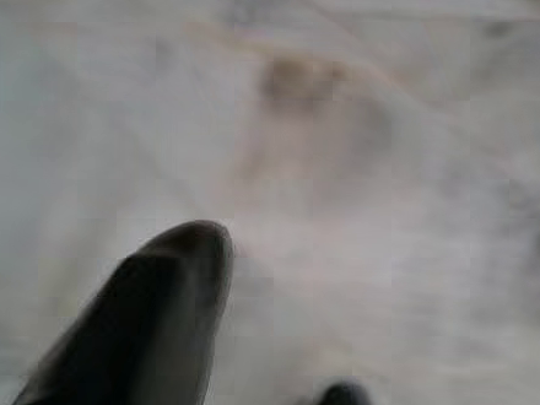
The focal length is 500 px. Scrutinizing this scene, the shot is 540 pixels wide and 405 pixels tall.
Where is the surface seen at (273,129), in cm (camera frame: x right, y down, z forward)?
(0.6, -10.3, 71.4)

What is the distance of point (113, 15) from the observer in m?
0.81

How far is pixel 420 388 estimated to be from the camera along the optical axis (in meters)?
0.62

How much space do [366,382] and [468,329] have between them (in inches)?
5.91

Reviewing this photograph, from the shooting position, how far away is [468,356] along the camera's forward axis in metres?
0.62

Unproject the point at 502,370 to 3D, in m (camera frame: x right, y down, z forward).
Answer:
(0.299, 0.215, 0.605)

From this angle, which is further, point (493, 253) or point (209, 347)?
point (493, 253)

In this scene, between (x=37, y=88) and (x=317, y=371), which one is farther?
(x=37, y=88)

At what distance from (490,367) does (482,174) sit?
255 millimetres

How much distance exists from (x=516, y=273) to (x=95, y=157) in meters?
0.63

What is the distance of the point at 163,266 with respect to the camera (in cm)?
7.4

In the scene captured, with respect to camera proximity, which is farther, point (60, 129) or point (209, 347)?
point (60, 129)

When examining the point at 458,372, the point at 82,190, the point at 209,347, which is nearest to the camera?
the point at 209,347

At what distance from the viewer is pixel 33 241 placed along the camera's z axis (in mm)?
793

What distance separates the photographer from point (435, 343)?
0.62 m

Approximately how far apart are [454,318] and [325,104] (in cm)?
34.0

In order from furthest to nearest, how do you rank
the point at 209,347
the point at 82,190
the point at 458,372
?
1. the point at 82,190
2. the point at 458,372
3. the point at 209,347

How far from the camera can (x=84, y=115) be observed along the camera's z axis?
0.80 metres

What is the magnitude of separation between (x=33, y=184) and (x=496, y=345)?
715 mm

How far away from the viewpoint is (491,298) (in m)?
0.62

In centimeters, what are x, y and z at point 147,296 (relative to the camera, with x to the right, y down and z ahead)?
(-1.6, 1.3, 6.8)

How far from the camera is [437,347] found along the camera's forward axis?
0.62 m

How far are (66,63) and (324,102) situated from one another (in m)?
0.41
